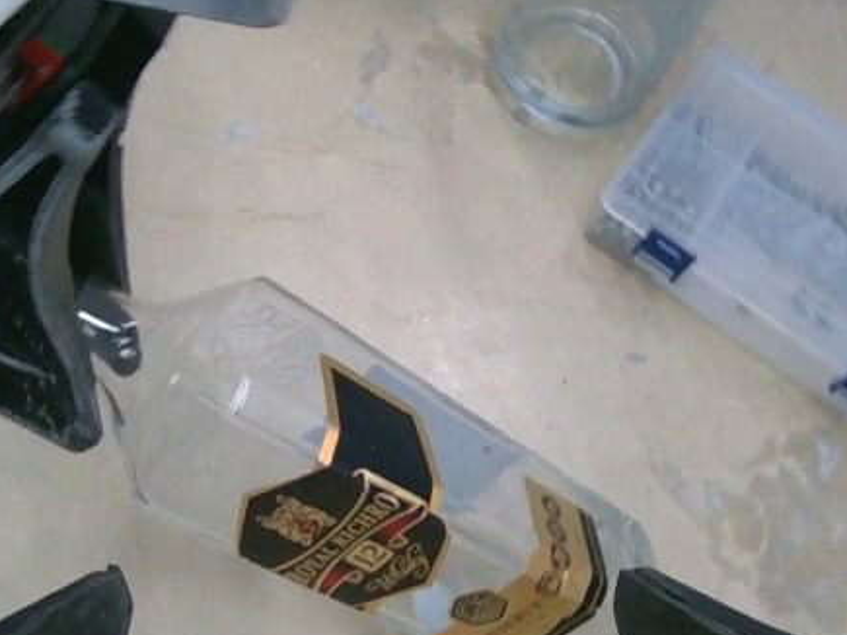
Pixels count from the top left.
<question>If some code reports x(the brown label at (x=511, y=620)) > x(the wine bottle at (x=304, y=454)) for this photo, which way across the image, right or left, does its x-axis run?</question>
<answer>right</answer>
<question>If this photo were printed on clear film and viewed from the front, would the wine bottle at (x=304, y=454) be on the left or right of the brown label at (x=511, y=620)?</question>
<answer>left</answer>
